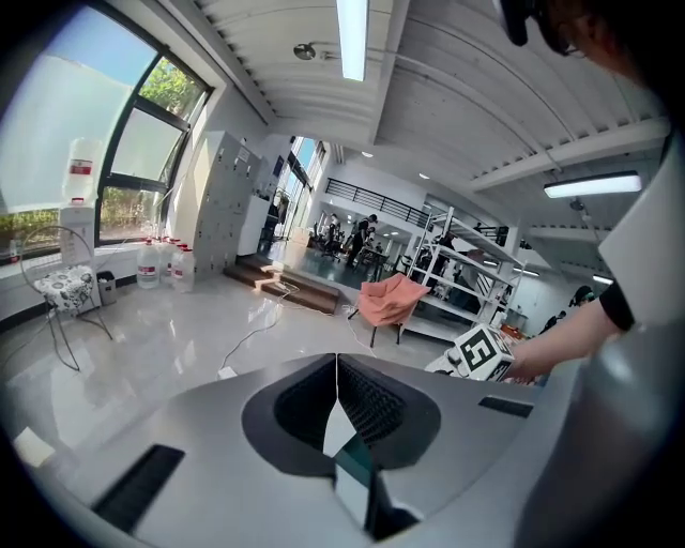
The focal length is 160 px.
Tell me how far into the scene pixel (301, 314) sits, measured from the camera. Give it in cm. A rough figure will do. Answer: about 195cm
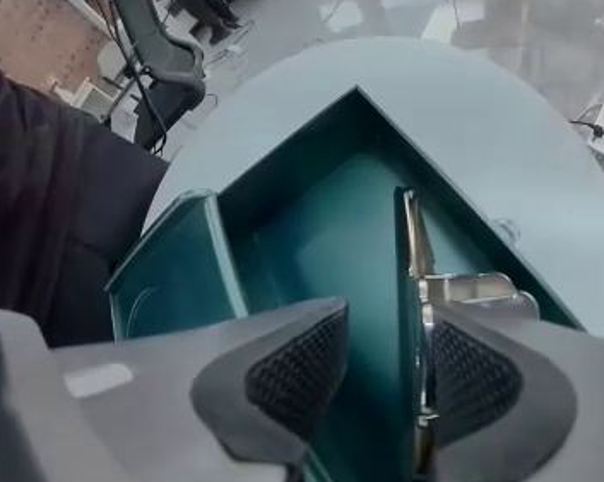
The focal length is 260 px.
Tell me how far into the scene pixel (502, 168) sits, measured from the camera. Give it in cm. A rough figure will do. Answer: about 21cm
